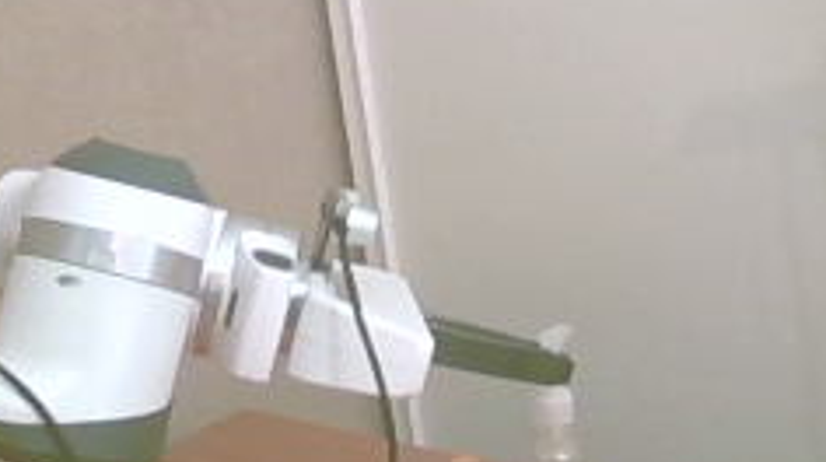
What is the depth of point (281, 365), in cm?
75.0
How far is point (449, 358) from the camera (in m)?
0.823
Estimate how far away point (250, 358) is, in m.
0.744
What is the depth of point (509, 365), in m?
0.835
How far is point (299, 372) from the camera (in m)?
0.742
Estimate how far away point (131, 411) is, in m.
0.688
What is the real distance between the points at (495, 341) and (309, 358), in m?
0.136
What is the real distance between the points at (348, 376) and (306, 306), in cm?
4.4
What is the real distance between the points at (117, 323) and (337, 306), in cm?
11.8
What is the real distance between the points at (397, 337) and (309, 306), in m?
0.050
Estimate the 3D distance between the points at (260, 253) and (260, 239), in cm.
2.2
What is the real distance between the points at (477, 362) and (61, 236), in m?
0.265
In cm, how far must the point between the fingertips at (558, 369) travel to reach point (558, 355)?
1.4
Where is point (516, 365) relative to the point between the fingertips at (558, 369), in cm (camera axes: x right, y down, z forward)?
-2.7, -0.3, -1.7
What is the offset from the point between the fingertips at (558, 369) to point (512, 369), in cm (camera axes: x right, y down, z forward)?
-2.9, -0.1, -1.7
